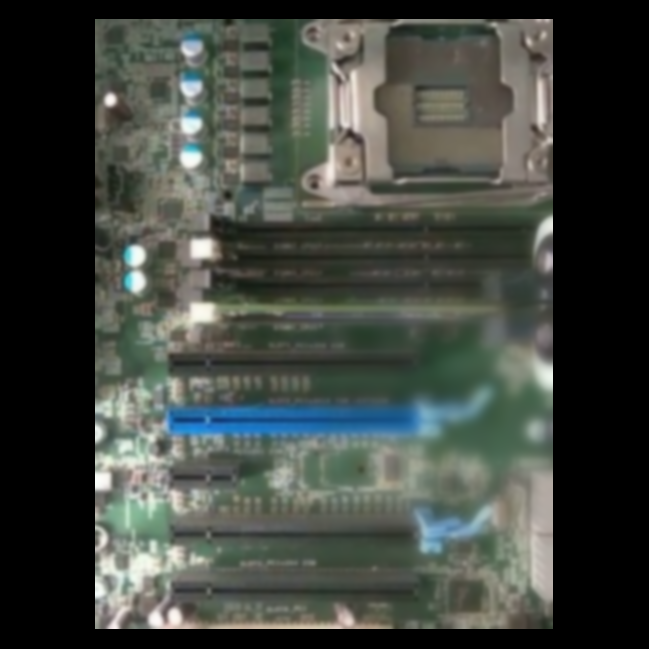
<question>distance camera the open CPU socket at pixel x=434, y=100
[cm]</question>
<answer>21.2 centimetres</answer>
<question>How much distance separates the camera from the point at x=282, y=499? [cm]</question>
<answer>20.8 centimetres</answer>
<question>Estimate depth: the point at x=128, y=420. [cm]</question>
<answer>20.6 centimetres</answer>
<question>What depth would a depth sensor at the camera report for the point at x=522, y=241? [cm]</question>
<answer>21.1 centimetres</answer>
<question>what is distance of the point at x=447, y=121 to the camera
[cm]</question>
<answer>21.2 centimetres</answer>
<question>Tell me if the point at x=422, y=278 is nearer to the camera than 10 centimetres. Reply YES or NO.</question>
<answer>NO</answer>
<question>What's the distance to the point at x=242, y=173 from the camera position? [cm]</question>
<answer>20.6 centimetres</answer>
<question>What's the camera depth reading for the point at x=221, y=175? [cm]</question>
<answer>21.0 centimetres</answer>
